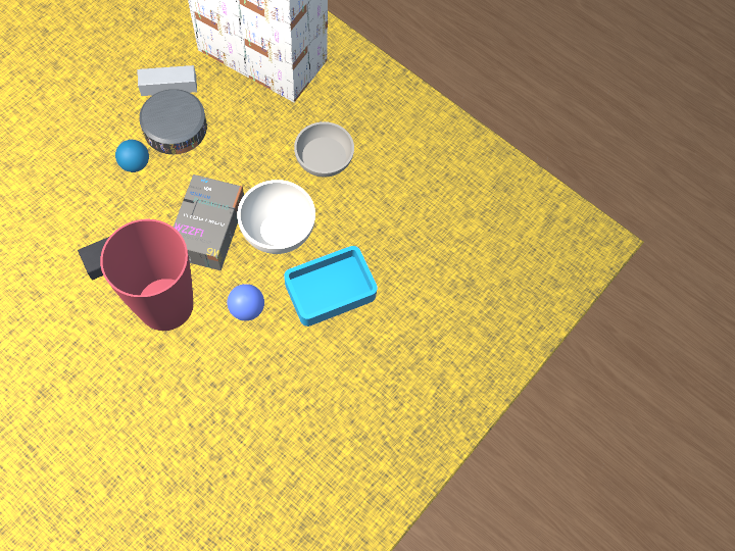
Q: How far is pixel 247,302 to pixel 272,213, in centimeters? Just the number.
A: 14
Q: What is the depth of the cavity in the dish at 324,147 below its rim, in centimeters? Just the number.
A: 2
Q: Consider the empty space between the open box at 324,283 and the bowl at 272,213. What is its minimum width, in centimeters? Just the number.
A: 2
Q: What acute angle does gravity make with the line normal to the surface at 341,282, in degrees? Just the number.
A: 0
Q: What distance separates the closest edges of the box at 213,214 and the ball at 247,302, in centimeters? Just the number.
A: 4
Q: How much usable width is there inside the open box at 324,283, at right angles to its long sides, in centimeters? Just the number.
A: 6
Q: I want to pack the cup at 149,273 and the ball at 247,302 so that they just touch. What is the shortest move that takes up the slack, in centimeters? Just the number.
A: 4
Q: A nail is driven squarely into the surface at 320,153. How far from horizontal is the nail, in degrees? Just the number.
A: 90
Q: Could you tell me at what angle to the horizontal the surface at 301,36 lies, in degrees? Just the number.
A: 90
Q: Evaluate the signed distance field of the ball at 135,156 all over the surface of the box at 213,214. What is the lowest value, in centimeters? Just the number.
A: 7
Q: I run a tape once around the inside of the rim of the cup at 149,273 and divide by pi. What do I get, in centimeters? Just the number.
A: 9
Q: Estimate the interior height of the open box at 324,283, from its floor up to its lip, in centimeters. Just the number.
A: 2
